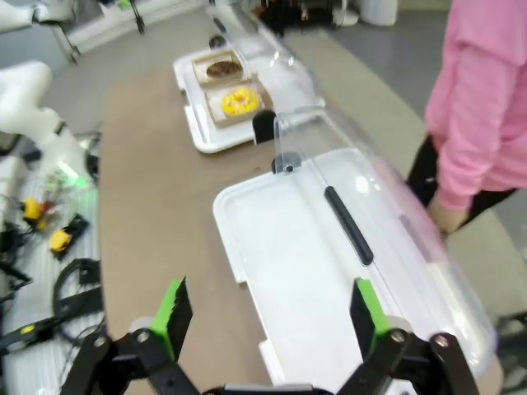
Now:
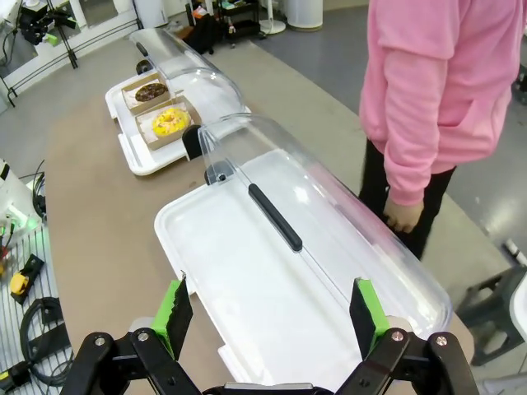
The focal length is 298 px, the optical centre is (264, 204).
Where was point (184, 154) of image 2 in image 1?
[252, 137]
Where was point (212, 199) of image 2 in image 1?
[276, 188]
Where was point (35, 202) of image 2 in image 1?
[88, 162]
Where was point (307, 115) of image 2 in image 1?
[372, 113]
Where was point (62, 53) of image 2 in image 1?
[130, 18]
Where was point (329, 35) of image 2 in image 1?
[401, 35]
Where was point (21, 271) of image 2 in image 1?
[65, 229]
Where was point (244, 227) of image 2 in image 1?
[304, 223]
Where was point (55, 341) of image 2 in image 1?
[89, 302]
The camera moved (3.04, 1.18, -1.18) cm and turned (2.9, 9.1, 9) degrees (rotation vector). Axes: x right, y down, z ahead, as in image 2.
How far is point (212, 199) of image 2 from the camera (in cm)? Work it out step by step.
In image 1: (276, 188)
Lens distortion: small
Without the rotation = (276, 188) rotated by (-2.9, -9.1, -9) degrees = (227, 205)
Shift in x = 227 - 212 = 15 px
Pixels from centre = 227 - 264 = -37 px
Depth = (focal length · move right - pixels from centre · move ahead) / shift = (298 · 3.04 - (-37) · (-1.18)) / 15 = (905.92 - 43.66) / 15 = 862.26 / 15 = 57.5 cm
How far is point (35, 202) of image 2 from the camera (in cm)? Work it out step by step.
In image 1: (88, 162)
Lens distortion: too large to triangulate
Depth by eye ≈ 75.1 cm
